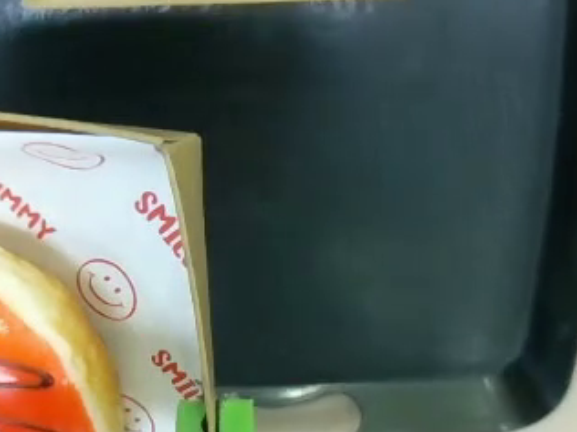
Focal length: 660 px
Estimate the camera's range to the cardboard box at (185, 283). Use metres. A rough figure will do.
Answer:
Looks like 0.14 metres.
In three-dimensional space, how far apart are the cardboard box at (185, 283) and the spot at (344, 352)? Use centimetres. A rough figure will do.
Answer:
Approximately 18 centimetres.
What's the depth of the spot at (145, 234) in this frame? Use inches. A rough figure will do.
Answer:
I'd estimate 5 inches.
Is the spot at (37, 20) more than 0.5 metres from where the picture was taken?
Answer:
Nope.
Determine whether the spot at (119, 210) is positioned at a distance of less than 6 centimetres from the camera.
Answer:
Nope.
